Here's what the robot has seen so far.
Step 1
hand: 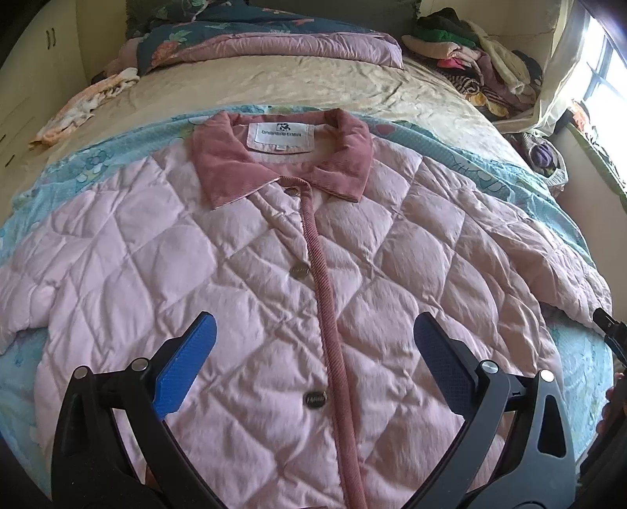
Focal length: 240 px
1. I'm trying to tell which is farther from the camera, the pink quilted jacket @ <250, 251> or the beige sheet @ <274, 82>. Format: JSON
{"answer": "beige sheet"}
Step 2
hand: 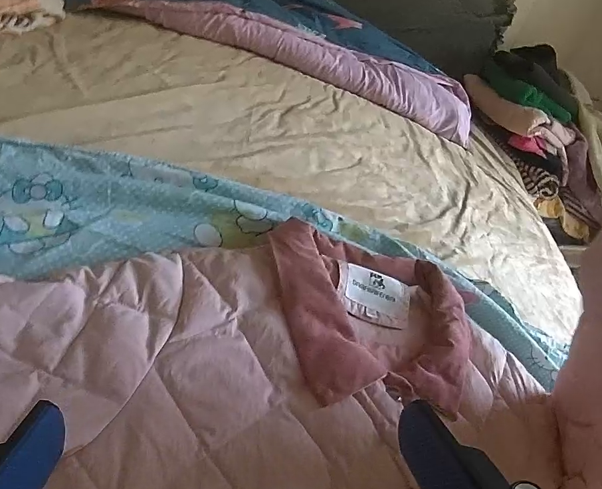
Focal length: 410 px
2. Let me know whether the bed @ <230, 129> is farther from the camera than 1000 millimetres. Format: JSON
{"answer": false}
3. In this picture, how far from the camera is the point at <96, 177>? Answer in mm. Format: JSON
{"answer_mm": 367}
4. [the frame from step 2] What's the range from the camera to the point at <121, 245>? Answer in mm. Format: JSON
{"answer_mm": 332}
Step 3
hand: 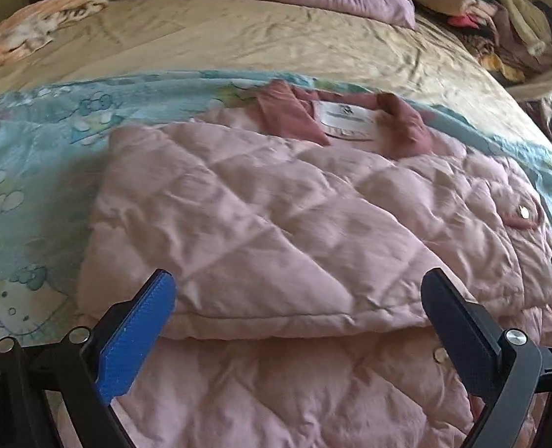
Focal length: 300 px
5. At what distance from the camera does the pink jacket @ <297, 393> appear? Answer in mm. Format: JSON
{"answer_mm": 171}
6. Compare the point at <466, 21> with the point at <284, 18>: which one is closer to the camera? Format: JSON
{"answer": "point at <284, 18>"}
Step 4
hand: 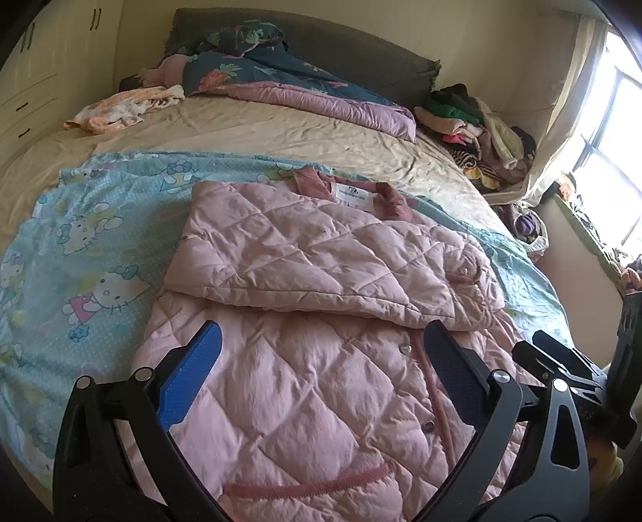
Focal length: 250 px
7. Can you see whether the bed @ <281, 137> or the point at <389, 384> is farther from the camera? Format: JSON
{"answer": "bed @ <281, 137>"}
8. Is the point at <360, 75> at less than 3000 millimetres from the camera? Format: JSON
{"answer": true}
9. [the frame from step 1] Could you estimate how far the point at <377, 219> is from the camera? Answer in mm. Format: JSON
{"answer_mm": 230}
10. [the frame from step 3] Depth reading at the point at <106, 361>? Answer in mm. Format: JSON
{"answer_mm": 65}
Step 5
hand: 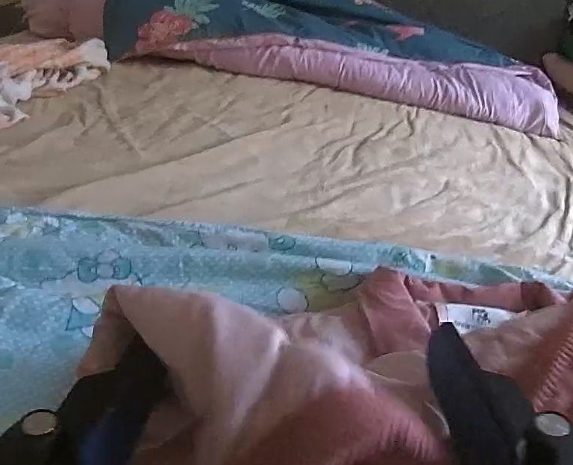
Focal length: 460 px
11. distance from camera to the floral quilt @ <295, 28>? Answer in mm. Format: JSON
{"answer_mm": 1004}
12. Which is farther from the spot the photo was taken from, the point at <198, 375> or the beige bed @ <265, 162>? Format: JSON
{"answer": "beige bed @ <265, 162>"}
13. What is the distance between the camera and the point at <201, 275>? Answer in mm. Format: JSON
{"answer_mm": 407}
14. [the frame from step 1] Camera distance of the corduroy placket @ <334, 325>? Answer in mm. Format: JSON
{"answer_mm": 167}
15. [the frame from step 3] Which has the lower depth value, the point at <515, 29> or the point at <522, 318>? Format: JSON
{"answer": "point at <522, 318>"}
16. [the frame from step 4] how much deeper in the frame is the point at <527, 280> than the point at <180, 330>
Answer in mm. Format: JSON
{"answer_mm": 325}
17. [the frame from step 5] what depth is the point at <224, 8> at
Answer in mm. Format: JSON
{"answer_mm": 1000}
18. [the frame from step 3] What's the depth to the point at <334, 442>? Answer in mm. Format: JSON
{"answer_mm": 152}
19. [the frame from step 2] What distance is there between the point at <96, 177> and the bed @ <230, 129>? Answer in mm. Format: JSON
{"answer_mm": 282}
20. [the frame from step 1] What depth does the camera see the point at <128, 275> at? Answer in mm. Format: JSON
{"answer_mm": 168}
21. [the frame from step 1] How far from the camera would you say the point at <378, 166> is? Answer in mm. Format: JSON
{"answer_mm": 279}
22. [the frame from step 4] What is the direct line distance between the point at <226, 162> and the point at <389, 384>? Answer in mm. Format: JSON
{"answer_mm": 454}
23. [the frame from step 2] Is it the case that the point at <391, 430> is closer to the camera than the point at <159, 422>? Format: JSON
{"answer": false}
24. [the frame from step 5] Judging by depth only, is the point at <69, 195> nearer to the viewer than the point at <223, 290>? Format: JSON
{"answer": false}
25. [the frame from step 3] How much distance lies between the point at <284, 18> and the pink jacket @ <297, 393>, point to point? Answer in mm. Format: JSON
{"answer_mm": 860}
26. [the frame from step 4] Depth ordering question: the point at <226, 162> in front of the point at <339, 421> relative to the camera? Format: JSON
{"answer": false}
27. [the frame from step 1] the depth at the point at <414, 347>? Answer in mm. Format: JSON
{"answer_mm": 158}
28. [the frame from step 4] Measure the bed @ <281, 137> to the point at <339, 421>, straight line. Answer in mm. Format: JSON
{"answer_mm": 708}
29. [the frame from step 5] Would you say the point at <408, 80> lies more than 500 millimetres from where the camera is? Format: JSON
{"answer": true}
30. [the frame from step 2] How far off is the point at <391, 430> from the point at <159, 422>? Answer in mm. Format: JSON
{"answer_mm": 187}
